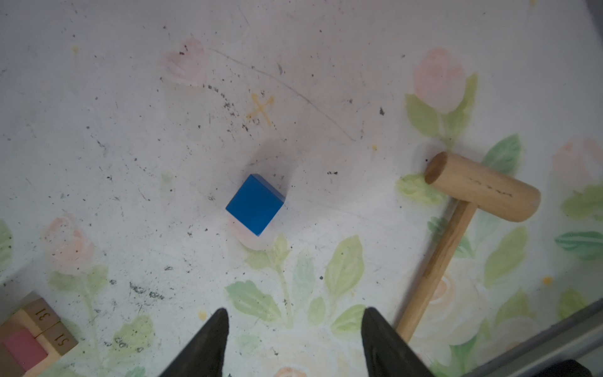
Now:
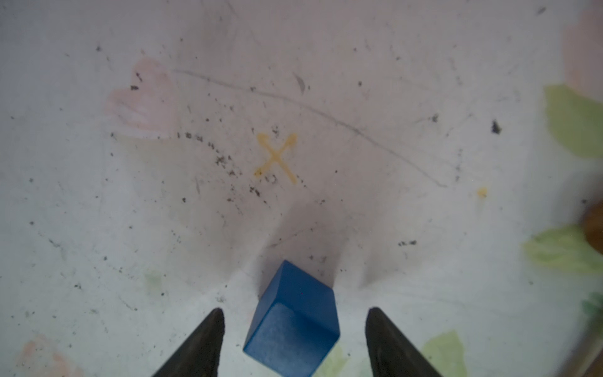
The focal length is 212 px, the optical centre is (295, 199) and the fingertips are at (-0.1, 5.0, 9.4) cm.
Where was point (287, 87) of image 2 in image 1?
[272, 69]
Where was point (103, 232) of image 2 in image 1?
[138, 141]
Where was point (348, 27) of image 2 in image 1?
[309, 44]
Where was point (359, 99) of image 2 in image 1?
[311, 84]
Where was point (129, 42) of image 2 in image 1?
[184, 27]
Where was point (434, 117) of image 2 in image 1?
[350, 100]
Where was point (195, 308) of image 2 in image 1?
[192, 203]
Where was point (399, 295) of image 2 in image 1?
[325, 207]
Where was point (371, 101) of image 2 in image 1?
[317, 86]
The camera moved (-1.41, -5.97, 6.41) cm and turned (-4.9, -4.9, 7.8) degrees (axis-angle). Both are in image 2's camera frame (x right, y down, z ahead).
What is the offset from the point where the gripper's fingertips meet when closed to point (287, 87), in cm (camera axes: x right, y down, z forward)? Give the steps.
Match in image 1: (272, 69)
Lens distortion: small, but non-square pixels can throw off triangulation
Depth by eye ≈ 9.3 cm
Right of the camera ≈ -0.4 cm
Down from the camera ≈ -4.7 cm
Offset = (right, down, depth) - fingertips = (-0.4, -4.7, 9.3) - (-0.1, 5.0, 9.4) = (-0.3, -9.7, -0.1) cm
Between the fingers? no
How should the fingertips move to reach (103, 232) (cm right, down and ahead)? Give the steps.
Match in image 1: (138, 141)
Lens distortion: small
Corrected for the turn = (138, 141) rotated by (4.9, 4.9, -7.8) degrees = (154, 145)
Disparity in y = 145 - 232 = -87 px
Pixels from centre = 145 - 199 = -54 px
Depth = (focal length · move down - pixels from centre · move ahead) / disparity = (212 · (-5.97) - (-54) · 6.41) / (-87) = (-1265.64 - (-346.14)) / (-87) = -919.5 / (-87) = 10.6 cm
Right of the camera ≈ -9.7 cm
Down from the camera ≈ 1.5 cm
Offset = (right, down, depth) - fingertips = (-9.7, 1.5, 10.6) - (-0.1, 5.0, 9.4) = (-9.6, -3.5, 1.2) cm
Between the fingers? no
